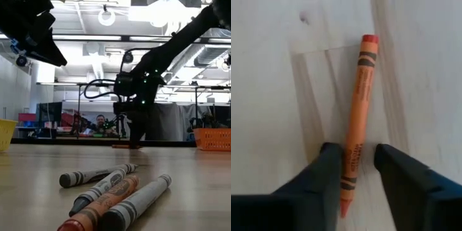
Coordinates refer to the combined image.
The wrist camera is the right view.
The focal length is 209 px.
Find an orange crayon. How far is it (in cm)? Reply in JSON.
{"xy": [358, 128], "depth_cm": 7.8}
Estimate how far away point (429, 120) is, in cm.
8.5
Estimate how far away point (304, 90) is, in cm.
8.0
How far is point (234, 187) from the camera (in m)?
0.09
